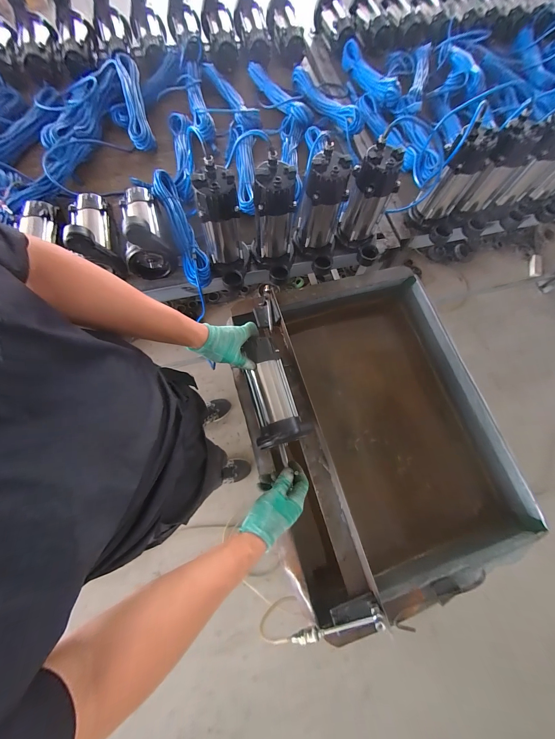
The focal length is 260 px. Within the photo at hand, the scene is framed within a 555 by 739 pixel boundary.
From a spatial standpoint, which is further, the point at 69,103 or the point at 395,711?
the point at 395,711

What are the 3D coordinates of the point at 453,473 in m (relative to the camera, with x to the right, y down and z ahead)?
(0.486, 0.287, 0.718)

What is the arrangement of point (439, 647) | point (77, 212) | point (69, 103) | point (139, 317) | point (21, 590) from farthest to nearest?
point (439, 647) > point (69, 103) > point (77, 212) > point (139, 317) > point (21, 590)

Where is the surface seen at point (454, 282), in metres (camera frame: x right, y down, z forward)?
(1.101, -0.543, 1.613)

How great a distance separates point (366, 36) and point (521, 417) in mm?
1926

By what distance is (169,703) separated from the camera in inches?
39.26

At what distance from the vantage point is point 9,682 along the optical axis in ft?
0.51

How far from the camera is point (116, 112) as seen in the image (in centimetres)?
83.4

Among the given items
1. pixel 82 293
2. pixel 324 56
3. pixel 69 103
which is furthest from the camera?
pixel 324 56

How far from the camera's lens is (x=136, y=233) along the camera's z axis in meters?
0.56

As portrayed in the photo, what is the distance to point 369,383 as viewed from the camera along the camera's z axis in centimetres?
83.2

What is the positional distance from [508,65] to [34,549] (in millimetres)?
1834

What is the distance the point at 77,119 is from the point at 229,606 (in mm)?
1940

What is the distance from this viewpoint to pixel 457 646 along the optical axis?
1.13 meters

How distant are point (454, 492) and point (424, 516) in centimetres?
10.3

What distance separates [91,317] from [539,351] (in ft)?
6.71

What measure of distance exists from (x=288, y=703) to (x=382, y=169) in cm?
183.3

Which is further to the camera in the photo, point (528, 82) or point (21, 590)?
point (528, 82)

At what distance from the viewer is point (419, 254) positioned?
1.69m

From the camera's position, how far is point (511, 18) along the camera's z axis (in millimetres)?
1011

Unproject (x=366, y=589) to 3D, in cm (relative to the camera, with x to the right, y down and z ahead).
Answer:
(17.7, 44.1, 51.9)

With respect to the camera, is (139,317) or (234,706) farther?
(234,706)

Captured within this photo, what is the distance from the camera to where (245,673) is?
3.446 ft
